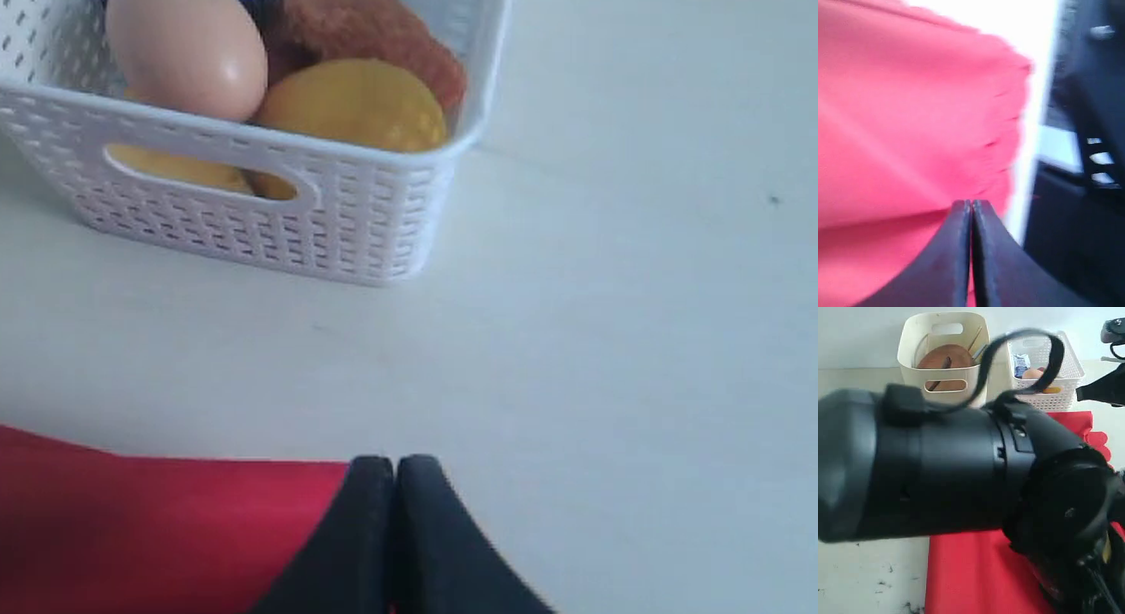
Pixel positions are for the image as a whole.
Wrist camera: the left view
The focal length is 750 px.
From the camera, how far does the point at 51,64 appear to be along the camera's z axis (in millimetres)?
241

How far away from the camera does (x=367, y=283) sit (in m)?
0.26

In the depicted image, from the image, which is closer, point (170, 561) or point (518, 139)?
point (170, 561)

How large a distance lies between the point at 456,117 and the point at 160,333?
0.13 meters

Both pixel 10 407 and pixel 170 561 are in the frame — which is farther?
pixel 10 407

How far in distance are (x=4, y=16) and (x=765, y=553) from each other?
27.3 centimetres

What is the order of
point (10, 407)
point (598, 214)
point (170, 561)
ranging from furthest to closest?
point (598, 214)
point (10, 407)
point (170, 561)

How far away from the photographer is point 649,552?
9.03 inches

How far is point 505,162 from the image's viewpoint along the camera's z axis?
0.29 metres

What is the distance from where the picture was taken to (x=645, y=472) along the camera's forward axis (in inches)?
9.42

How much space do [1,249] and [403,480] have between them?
8.62 inches

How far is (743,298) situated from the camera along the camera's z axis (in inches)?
10.50

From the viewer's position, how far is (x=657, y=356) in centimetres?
25.6

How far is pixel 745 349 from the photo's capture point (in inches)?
10.18

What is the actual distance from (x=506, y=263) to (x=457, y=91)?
0.208 ft

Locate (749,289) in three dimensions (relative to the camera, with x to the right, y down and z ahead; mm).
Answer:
(119, -6, 268)

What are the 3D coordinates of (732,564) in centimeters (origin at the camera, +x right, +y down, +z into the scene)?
(9.6, 7.7, 22.9)
